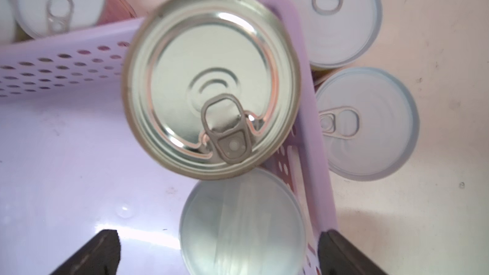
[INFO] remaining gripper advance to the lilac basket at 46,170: 4.3 in.
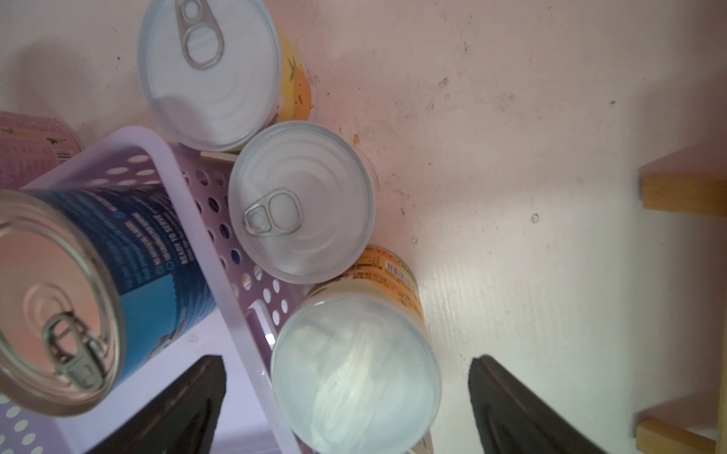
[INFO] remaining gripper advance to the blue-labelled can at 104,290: 0.4 in.
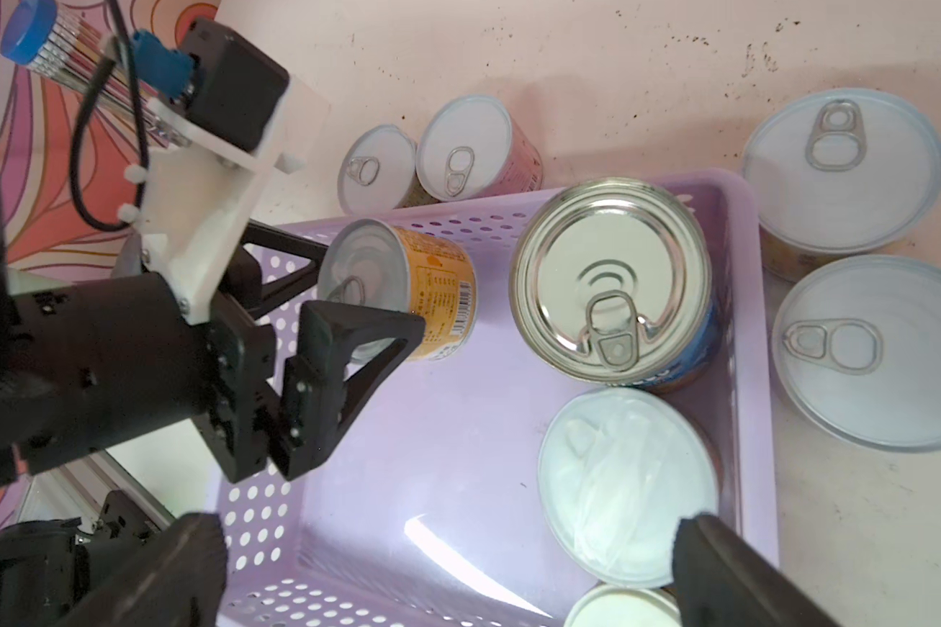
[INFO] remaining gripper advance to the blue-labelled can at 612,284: 5.0 in.
